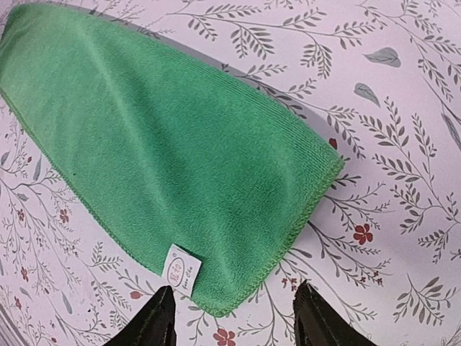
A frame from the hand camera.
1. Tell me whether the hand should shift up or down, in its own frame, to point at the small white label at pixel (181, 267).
For pointing at the small white label at pixel (181, 267), the required vertical shift in the gripper's own frame is down.
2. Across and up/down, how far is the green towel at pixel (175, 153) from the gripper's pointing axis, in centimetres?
The sideways and vertical offset from the gripper's axis to the green towel at pixel (175, 153) is 4.0 cm left and 2.7 cm up.
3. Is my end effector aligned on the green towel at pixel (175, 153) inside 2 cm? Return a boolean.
false
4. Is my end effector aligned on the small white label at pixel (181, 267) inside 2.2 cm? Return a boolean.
false
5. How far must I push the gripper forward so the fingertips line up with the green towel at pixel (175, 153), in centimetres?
The green towel at pixel (175, 153) is 9.7 cm ahead.
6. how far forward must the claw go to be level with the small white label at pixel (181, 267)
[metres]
Estimated 0.052 m.
